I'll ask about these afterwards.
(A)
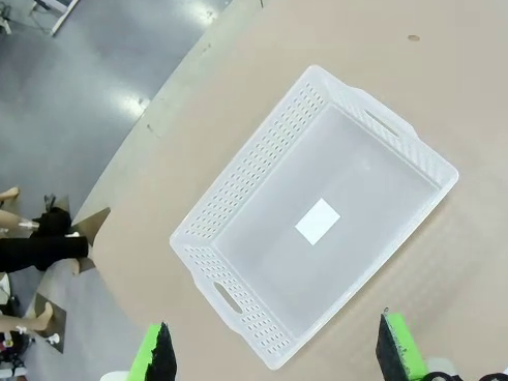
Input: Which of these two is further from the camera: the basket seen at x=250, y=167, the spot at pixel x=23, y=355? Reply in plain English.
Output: The spot at pixel x=23, y=355 is the farther one.
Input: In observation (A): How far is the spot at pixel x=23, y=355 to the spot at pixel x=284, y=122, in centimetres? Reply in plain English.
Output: Looks like 251.4 cm.
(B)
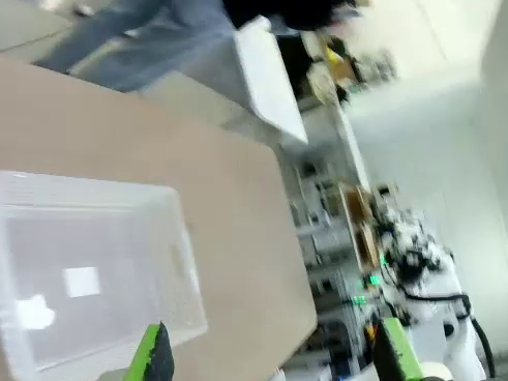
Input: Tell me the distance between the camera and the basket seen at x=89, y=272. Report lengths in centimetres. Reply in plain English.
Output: That's 44.3 cm.
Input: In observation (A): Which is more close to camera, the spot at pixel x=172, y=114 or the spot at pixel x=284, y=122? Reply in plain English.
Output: That would be the spot at pixel x=284, y=122.
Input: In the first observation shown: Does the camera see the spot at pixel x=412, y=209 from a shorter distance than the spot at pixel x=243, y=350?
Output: Yes
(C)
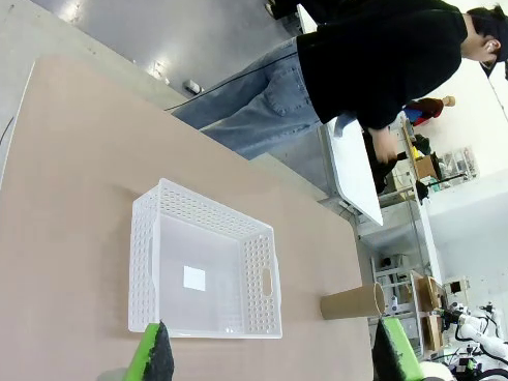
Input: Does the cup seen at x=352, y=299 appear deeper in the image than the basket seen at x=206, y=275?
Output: Yes
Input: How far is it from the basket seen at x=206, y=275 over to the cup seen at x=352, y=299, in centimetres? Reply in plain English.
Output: Estimated: 44.7 cm.
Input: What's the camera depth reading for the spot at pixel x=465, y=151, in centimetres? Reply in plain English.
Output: It's 397.5 cm away.
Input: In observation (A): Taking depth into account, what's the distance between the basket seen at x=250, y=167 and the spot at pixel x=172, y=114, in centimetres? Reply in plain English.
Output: Straight line: 140.0 cm.
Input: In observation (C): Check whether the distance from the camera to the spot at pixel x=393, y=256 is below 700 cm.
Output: Yes
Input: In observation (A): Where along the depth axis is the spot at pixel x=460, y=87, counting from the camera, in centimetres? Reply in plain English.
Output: I'd say 40.9 cm.
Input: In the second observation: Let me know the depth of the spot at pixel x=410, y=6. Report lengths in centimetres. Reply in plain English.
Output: It's 380.2 cm away.
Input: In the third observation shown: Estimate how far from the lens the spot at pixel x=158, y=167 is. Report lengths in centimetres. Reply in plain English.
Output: That's 60.3 cm.
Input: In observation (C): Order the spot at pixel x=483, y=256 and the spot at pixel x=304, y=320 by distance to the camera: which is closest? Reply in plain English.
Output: Closer: the spot at pixel x=304, y=320
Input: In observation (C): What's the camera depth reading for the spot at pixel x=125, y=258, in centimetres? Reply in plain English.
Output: Its depth is about 50.0 cm.
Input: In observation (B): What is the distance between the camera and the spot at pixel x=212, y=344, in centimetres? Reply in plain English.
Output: 62.6 cm.
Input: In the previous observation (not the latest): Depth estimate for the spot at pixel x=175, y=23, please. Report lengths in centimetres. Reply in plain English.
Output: Depth: 106.3 cm.
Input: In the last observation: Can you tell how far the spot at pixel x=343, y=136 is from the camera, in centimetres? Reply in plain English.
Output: Estimated at 164.4 cm.
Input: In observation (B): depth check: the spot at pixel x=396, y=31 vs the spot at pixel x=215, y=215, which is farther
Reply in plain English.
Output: The spot at pixel x=396, y=31, it's more distant.
